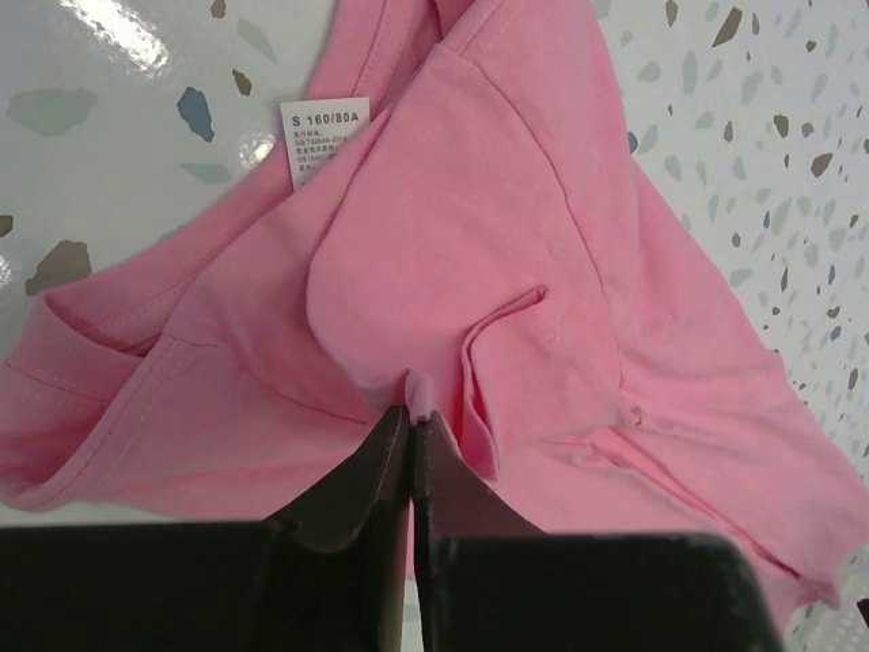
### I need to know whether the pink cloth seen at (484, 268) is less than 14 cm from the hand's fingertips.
yep

